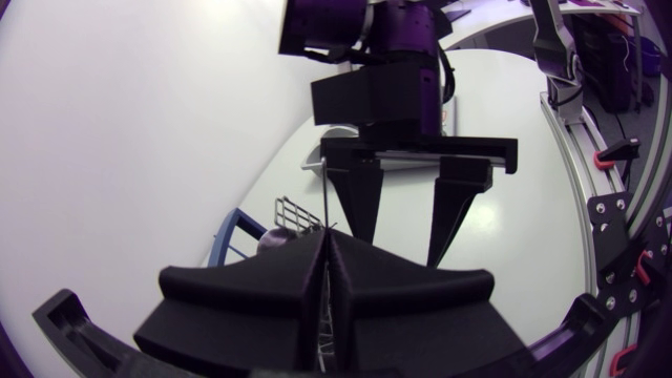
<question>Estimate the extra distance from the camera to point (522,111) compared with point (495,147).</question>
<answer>Roughly 25.2 centimetres.</answer>
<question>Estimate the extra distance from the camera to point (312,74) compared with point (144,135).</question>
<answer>Roughly 61.8 centimetres.</answer>
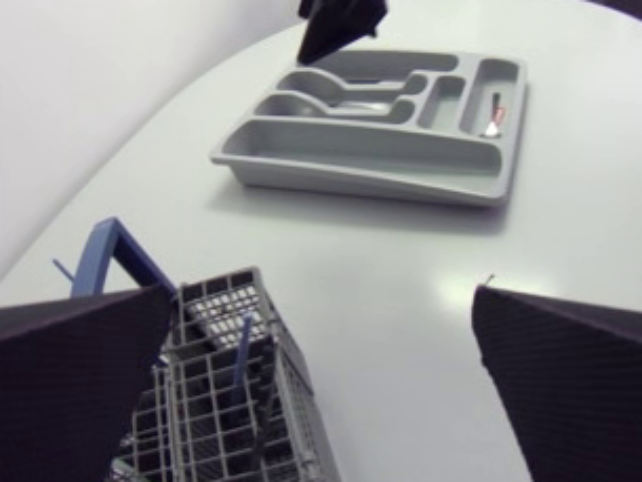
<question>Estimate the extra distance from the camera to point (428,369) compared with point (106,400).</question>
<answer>Roughly 30.4 centimetres.</answer>
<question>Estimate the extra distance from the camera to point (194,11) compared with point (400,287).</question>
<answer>Roughly 48.1 centimetres.</answer>
